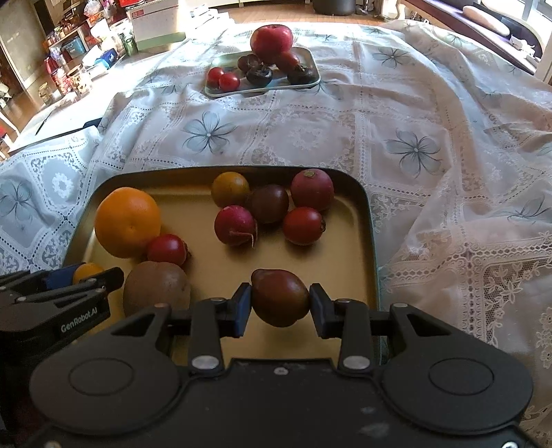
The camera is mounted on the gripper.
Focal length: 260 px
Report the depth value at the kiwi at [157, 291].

The kiwi at [157, 291] sits about 17.1 centimeters away.

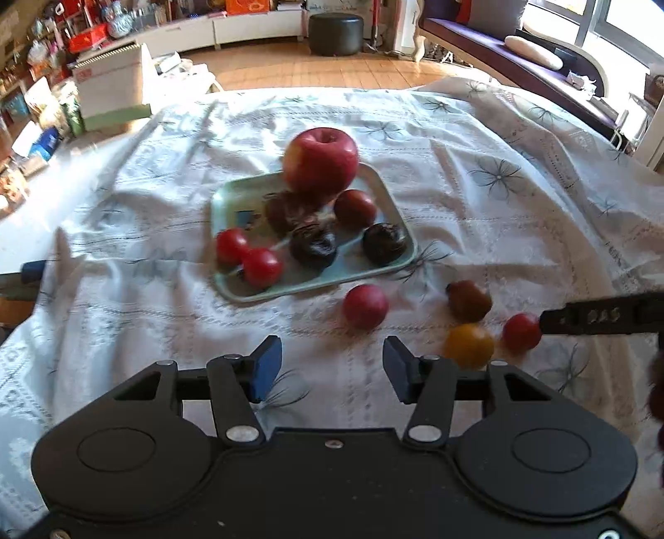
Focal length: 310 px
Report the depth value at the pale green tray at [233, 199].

The pale green tray at [233, 199] sits about 31.0 centimeters away.

